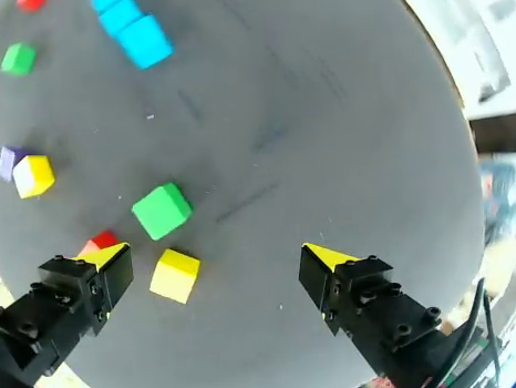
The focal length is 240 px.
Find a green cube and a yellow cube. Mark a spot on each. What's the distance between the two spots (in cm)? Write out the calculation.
Green cube: pixel (164, 208), depth ≈ 15.8 cm
Yellow cube: pixel (176, 272), depth ≈ 15.8 cm
Difference across the image ≈ 4.9 cm
Depth difference = 15.8 - 15.8 = 0.0 cm
Distance = sqrt(difference across the image^2 + depth difference^2) = sqrt(4.9^2 + 0.0^2) = 4.9 cm
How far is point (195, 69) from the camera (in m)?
0.19
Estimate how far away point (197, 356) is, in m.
0.19
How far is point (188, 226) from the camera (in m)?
0.19
